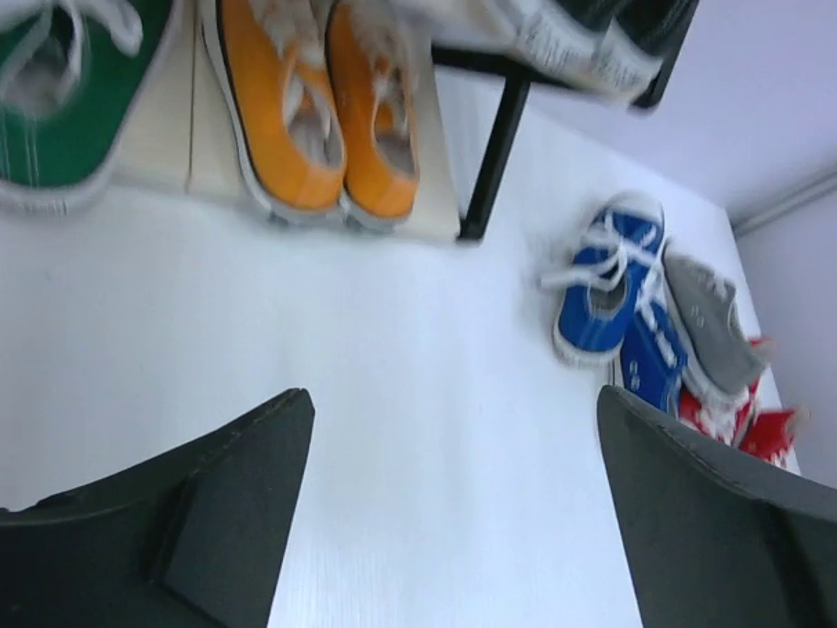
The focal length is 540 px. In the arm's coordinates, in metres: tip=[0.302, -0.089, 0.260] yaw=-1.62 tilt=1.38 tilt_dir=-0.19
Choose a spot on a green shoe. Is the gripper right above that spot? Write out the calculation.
Green shoe: pixel (78, 58)
Where the gripper would land: (227, 509)
Gap right in the picture ~ -0.140 m
Gap up in the picture ~ 0.206 m
Picture right, in the arm's axes = (cos(yaw), sin(yaw)) = (cos(-1.62), sin(-1.62)) = (-0.049, -0.999)
Picture up, in the arm's axes = (-sin(yaw), cos(yaw)) = (0.999, -0.049)
Move = gap right * picture right + gap up * picture up = -0.140 * (-0.049, -0.999) + 0.206 * (0.999, -0.049) = (0.213, 0.130) m
New position = tip + move = (0.302, -0.089) + (0.213, 0.130) = (0.515, 0.041) m
Distance to move = sqrt(0.213**2 + 0.130**2) = 0.250 m
Lined up (within 0.02 m)? 0.250 >= 0.02, so no
